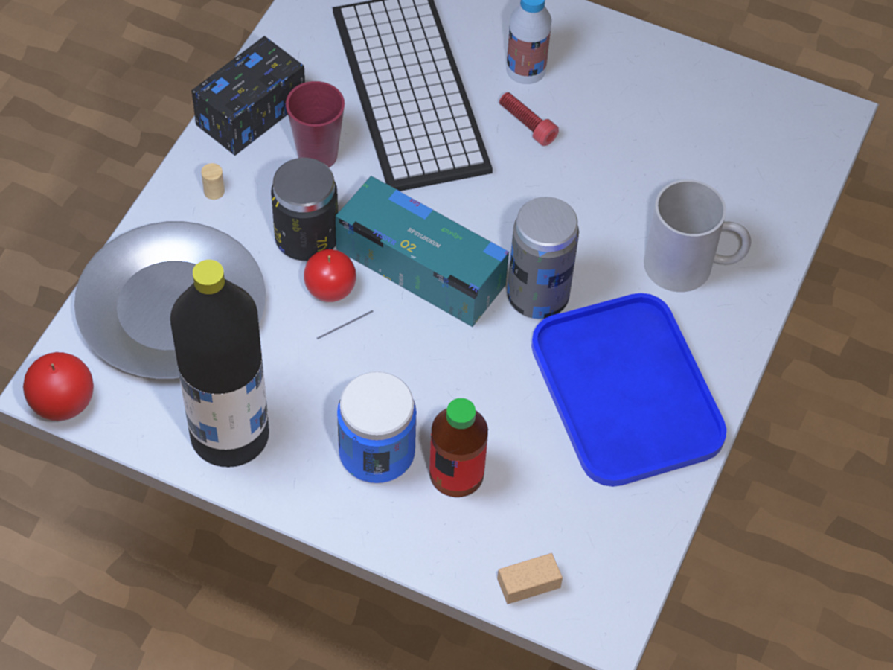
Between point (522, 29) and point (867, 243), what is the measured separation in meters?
1.031

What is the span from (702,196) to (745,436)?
2.649 ft

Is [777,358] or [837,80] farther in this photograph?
[837,80]

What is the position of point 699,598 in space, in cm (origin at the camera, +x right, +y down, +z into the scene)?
(37.0, 38.4, 273.2)

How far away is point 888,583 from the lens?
2754 mm

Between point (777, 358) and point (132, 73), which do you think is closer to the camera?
point (777, 358)

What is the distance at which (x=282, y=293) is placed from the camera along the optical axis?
2177 millimetres

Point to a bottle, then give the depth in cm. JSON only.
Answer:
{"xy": [528, 42], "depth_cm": 229.5}

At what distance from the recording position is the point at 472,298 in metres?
2.111

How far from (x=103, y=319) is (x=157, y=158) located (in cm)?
104.7

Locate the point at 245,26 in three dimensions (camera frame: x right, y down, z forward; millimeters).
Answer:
(-354, -545, 3308)

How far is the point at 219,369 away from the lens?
74.06 inches

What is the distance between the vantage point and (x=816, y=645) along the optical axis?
2.697 metres

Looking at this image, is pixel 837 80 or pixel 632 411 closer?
pixel 632 411

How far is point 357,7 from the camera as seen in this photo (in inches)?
94.52

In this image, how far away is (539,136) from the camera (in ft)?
7.505

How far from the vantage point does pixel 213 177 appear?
2.216 metres

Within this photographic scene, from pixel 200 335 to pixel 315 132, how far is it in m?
0.435

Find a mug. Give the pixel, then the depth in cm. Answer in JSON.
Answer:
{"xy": [688, 252], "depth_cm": 212.8}
